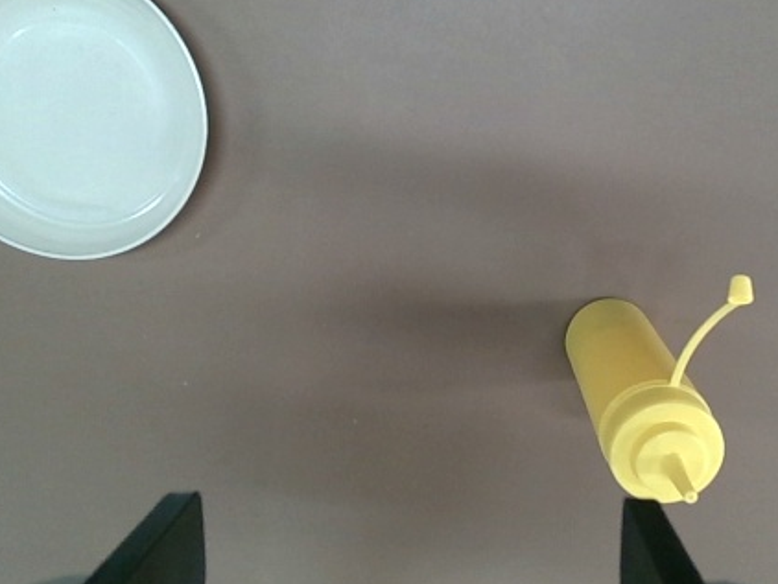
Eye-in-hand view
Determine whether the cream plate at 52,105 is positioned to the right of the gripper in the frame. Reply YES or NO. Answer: NO.
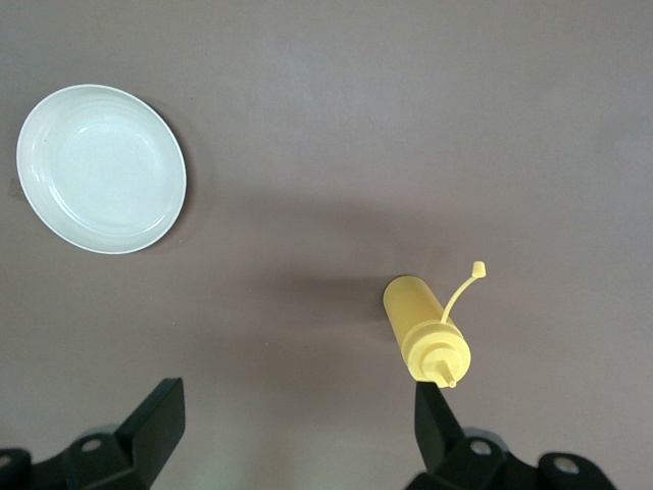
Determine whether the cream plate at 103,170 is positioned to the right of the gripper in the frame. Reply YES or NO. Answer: NO.
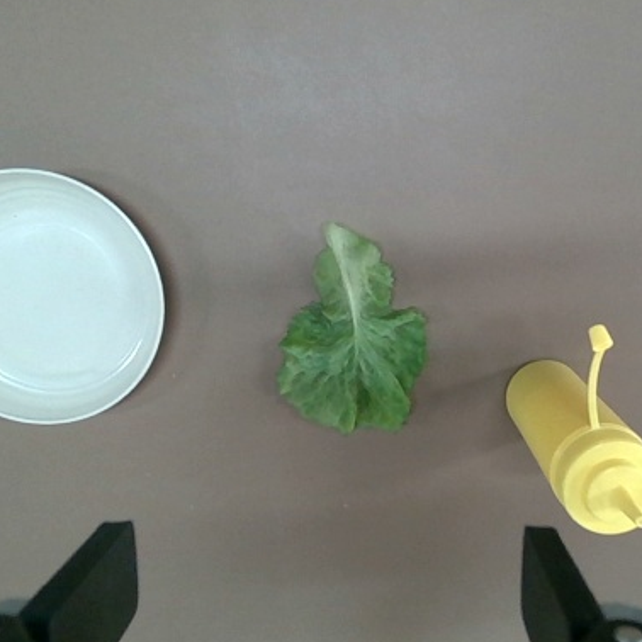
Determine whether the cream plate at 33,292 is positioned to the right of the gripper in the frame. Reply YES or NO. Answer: NO.
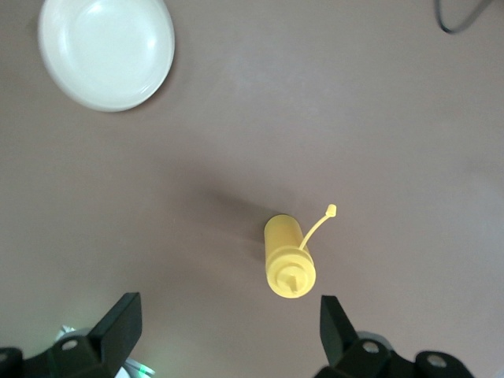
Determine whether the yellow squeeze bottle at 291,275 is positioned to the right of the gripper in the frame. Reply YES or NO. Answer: YES.
